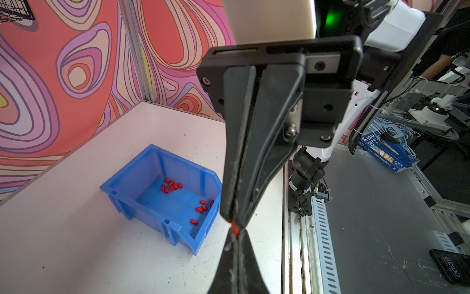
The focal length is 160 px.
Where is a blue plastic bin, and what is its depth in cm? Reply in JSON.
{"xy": [133, 188], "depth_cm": 43.5}
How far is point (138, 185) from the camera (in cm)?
45.2
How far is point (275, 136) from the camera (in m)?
0.085
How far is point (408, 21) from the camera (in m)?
0.260
